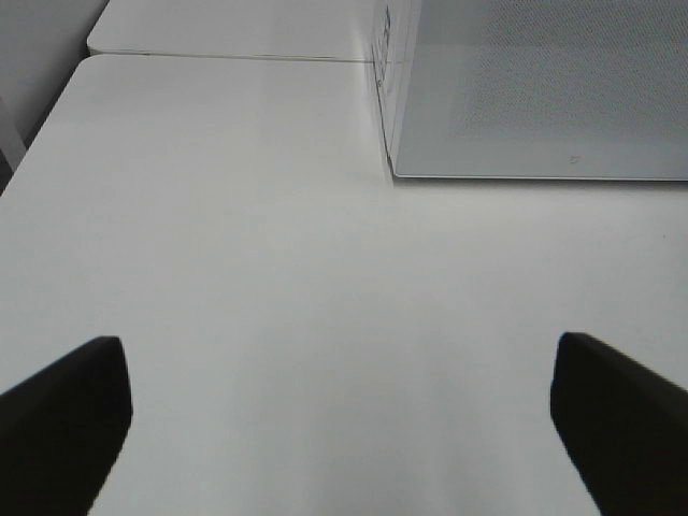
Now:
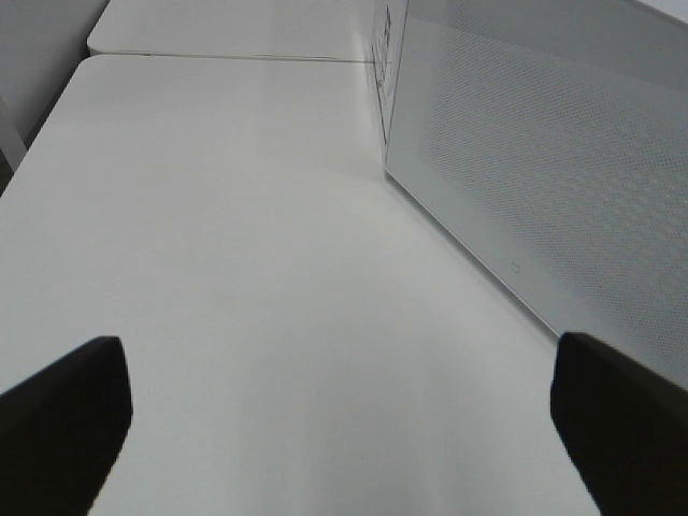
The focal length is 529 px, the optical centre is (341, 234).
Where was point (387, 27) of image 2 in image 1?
[387, 27]
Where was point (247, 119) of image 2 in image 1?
[247, 119]
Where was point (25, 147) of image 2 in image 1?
[24, 147]
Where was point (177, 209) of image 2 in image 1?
[177, 209]
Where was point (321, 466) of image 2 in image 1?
[322, 467]
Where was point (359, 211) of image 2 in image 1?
[359, 211]
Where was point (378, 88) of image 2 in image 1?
[378, 88]
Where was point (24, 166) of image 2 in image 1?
[23, 166]
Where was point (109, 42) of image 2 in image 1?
[108, 42]
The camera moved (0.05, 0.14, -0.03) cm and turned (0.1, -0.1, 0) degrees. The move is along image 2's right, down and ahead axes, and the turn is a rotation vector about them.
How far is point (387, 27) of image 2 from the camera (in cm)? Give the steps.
In image 1: (387, 27)
Lens distortion: small
Without the rotation = (387, 27) rotated by (-0.1, 0.1, 0) degrees = (388, 28)
Shift in x = 388 - 387 = 1 px, too small to triangulate
Depth by eye ~ 53.1 cm
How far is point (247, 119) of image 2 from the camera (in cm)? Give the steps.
In image 1: (247, 119)
Lens distortion: small
Without the rotation = (247, 119) rotated by (-0.1, 0.1, 0) degrees = (248, 120)
Shift in x = 248 - 247 = 1 px, too small to triangulate
Depth by eye ~ 59.5 cm
